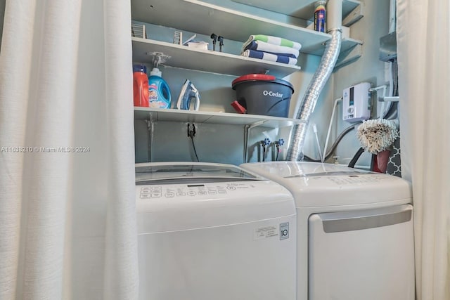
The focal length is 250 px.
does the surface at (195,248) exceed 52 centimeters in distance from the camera yes
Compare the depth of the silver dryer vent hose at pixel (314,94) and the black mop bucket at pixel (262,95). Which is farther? the silver dryer vent hose
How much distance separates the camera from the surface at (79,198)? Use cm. roughly 65.5 centimeters
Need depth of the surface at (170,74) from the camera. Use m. roughly 1.509 meters
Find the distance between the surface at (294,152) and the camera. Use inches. roughly 63.8 inches
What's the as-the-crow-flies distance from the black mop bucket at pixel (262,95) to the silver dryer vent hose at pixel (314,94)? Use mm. roughly 473 millimeters
